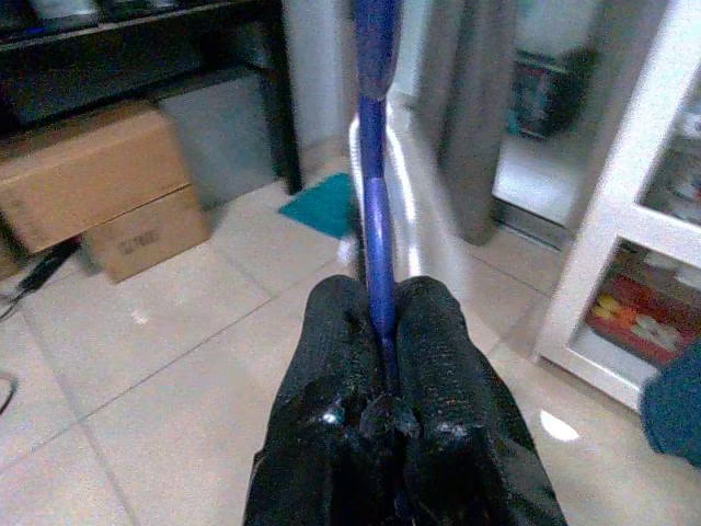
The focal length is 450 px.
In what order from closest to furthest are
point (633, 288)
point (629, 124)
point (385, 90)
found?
point (385, 90) → point (629, 124) → point (633, 288)

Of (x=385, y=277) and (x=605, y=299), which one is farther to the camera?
(x=605, y=299)

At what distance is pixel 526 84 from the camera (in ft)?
3.608

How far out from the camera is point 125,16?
1.018 m

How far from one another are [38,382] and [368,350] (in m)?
1.245

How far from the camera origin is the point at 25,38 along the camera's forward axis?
0.909m

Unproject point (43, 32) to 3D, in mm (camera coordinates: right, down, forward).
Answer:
(-648, -475, 933)

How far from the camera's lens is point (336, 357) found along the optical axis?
69mm

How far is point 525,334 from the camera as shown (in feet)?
3.456

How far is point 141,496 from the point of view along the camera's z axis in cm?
81.1

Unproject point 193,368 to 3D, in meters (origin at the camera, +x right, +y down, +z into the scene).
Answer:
(-0.366, 0.258, 1.027)

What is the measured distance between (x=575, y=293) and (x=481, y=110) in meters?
0.472

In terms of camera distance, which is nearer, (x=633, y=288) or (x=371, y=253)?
(x=371, y=253)

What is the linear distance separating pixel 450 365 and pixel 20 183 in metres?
1.246

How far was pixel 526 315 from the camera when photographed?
1099mm

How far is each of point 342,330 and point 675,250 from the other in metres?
0.799

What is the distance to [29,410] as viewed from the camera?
984 millimetres

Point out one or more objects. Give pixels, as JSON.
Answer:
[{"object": "purple hanger shaft", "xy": [376, 197]}]
